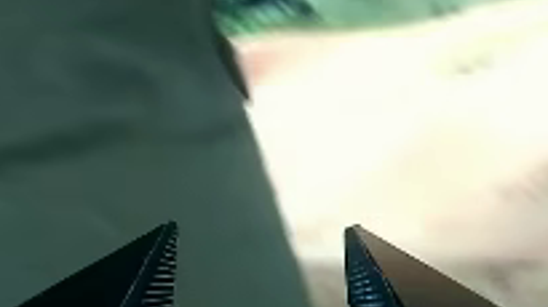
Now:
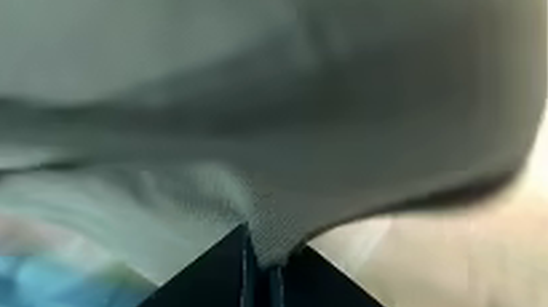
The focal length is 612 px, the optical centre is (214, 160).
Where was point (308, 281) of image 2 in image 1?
on the gripper
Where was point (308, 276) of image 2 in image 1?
on the gripper
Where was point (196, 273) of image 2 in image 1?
on the gripper
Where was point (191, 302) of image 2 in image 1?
on the gripper
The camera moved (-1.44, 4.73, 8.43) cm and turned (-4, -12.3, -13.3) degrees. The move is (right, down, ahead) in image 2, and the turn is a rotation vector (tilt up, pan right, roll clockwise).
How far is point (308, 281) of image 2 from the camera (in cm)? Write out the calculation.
Match in image 1: it moves with the camera, so can't triangulate
Depth by eye ≈ 13.0 cm
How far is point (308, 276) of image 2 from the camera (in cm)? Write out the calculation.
Match in image 1: it moves with the camera, so can't triangulate
Depth by eye ≈ 13.2 cm
